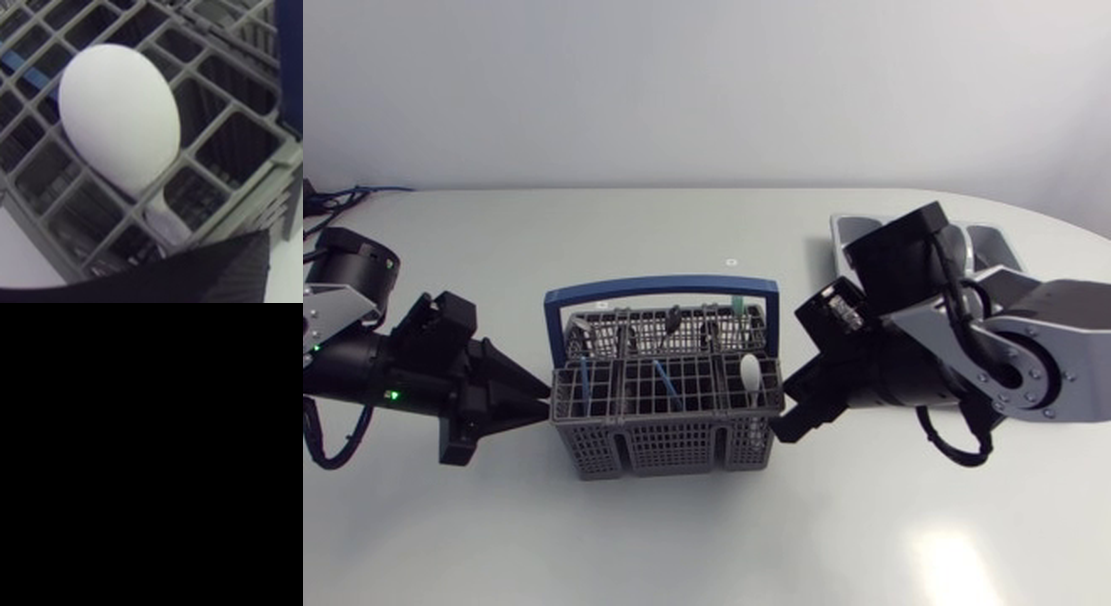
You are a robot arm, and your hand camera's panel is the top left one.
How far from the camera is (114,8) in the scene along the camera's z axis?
0.433ft

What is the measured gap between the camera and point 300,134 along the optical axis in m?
0.106

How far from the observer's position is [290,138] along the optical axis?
10.5 cm

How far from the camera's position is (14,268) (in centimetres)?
23.6

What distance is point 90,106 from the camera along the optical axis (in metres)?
0.100

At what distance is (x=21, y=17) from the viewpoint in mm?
145

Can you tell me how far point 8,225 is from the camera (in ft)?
0.815

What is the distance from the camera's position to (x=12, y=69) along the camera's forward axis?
0.133 m

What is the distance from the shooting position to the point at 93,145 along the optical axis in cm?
10.1
